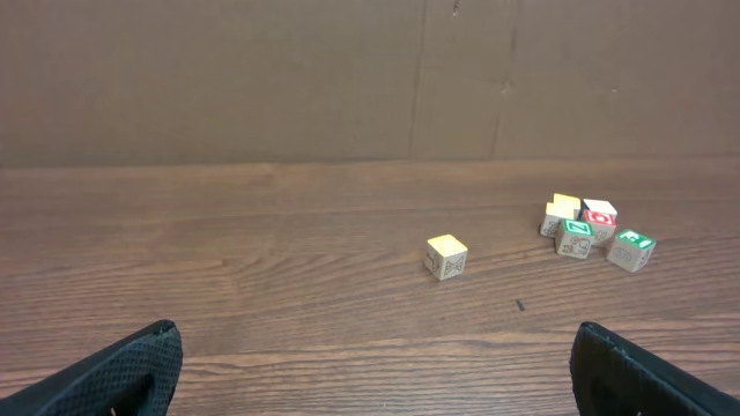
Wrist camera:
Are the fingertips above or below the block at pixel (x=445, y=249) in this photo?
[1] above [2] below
[2] below

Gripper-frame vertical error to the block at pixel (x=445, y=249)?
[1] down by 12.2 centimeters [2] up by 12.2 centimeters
[1] down by 12.2 centimeters

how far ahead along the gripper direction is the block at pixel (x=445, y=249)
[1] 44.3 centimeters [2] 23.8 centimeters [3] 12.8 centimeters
[2] 23.8 centimeters

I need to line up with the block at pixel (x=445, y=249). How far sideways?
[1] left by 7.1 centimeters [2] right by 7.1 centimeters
[2] right by 7.1 centimeters

